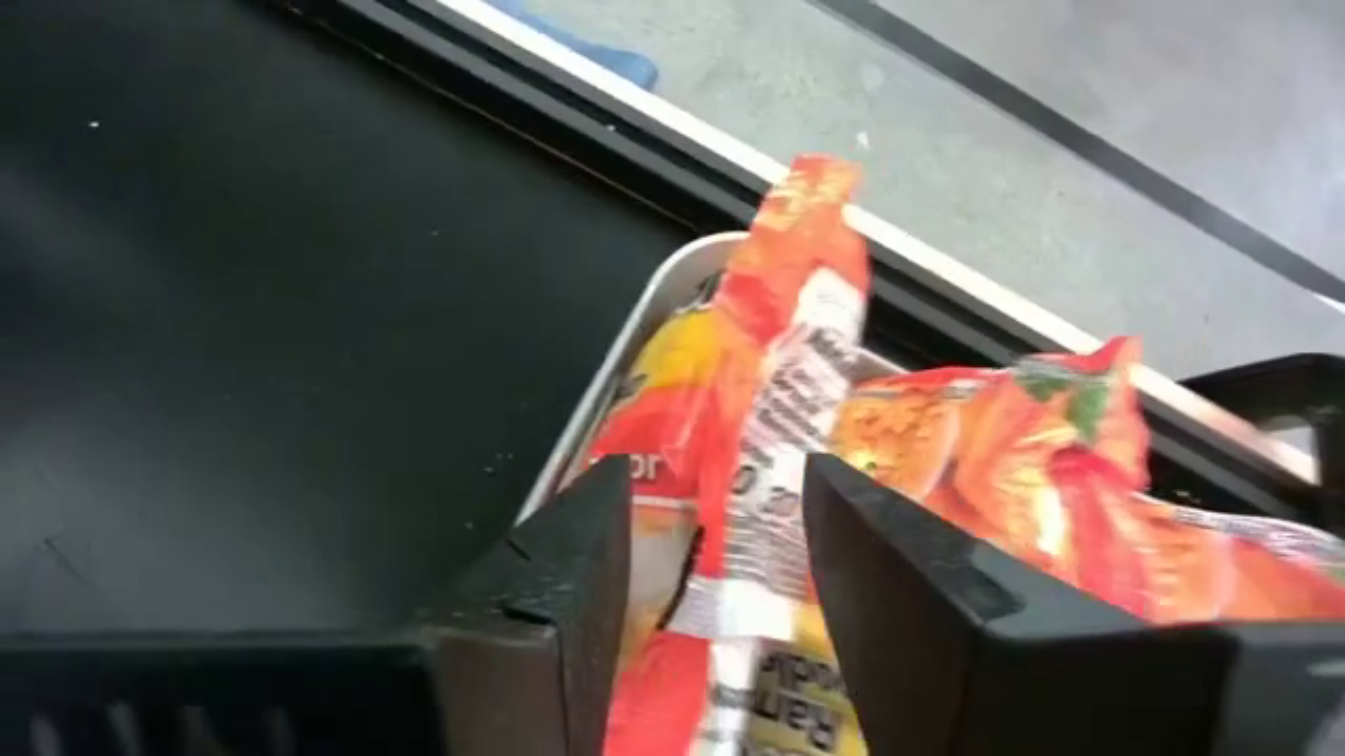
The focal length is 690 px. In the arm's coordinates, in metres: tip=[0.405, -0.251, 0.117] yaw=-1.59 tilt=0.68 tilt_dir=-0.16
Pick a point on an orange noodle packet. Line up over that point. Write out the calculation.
Orange noodle packet: at (776, 454)
Going straight down, the gripper lands at: (734, 490)
Gap right in the image ≈ 0.005 m
Gap up in the image ≈ 0.005 m
Image right, in the arm's axes = (cos(yaw), sin(yaw)) = (cos(-1.59), sin(-1.59)) = (-0.019, -1.000)
Image up, in the arm's axes = (-sin(yaw), cos(yaw)) = (1.000, -0.019)
Move = gap right × image right + gap up × image up = 0.005 × (-0.019, -1.000) + 0.005 × (1.000, -0.019) = (0.005, -0.005) m
Target = tip + move = (0.405, -0.251) + (0.005, -0.005) = (0.410, -0.256) m
Distance to move = √(0.005² + (-0.005)²) = 0.007 m
Lined up before the move (within 0.02 m)? 0.007 < 0.02, so yes
